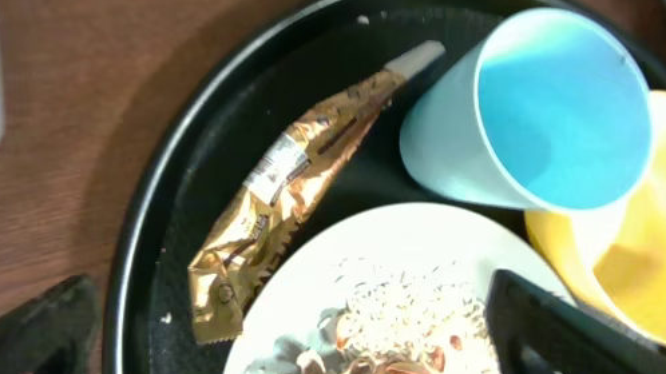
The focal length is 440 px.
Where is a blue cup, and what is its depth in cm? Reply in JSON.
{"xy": [527, 127], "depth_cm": 20.8}
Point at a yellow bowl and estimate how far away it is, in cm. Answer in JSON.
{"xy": [634, 253], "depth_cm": 24.3}
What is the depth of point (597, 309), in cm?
20.5
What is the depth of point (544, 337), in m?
0.074
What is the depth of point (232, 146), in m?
0.217
